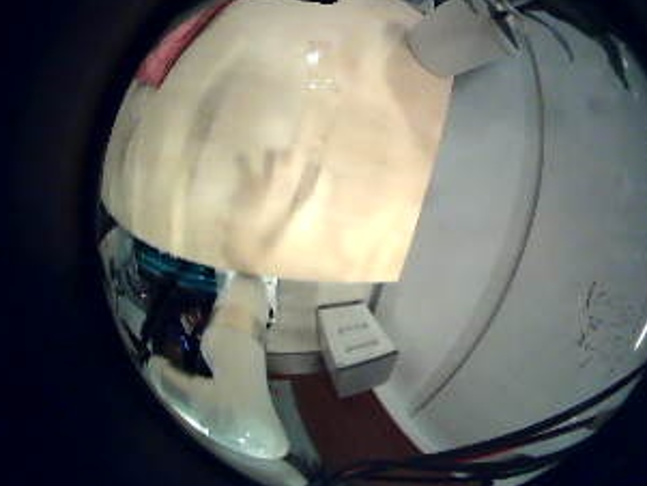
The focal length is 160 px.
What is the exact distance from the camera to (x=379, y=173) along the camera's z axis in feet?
0.90

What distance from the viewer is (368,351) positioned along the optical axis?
2.877 feet

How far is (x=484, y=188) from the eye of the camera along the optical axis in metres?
0.43

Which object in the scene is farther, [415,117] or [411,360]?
[411,360]

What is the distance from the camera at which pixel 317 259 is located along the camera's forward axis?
32.1 centimetres

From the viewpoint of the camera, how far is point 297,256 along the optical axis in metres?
0.31

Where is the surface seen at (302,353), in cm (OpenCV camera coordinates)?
(-27.5, 102.9, 144.0)

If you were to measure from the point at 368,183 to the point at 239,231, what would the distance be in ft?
0.80

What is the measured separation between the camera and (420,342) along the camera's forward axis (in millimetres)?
794

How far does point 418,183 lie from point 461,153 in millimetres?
609

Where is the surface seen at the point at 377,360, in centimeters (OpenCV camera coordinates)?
(25.2, 71.1, 83.0)

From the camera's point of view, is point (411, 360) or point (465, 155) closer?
point (465, 155)

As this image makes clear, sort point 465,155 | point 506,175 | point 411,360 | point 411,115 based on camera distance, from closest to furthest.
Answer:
point 411,115 → point 506,175 → point 465,155 → point 411,360

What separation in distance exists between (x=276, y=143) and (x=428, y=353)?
3.784 ft

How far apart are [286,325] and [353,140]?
4.620ft

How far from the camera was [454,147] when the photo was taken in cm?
55.8

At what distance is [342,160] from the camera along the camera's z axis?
0.850 ft

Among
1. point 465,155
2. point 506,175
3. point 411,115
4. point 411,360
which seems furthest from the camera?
point 411,360

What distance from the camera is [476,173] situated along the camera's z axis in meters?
0.46

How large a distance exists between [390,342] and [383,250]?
2.925 ft

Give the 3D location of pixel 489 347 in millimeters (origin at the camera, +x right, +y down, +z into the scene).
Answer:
(631, 510, 385)

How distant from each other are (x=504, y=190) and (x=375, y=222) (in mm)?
616

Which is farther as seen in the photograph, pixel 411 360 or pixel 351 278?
pixel 411 360
